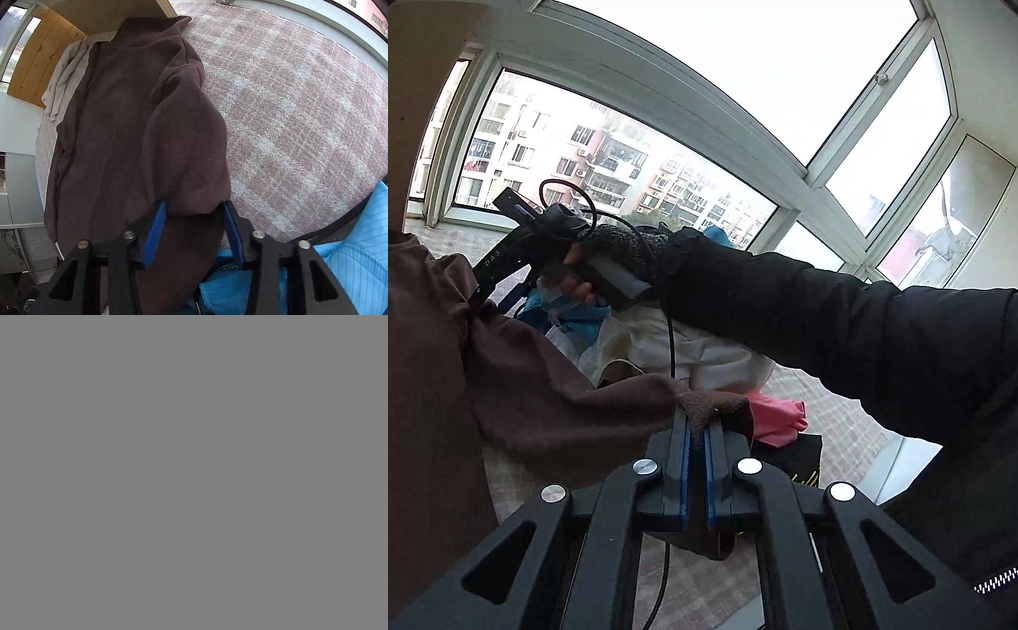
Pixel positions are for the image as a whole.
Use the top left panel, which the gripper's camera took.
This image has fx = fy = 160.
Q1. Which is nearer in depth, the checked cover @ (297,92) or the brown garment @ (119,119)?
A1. the checked cover

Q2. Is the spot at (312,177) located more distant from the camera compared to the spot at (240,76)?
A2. nope

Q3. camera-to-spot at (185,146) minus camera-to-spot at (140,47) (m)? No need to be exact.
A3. -0.06 m

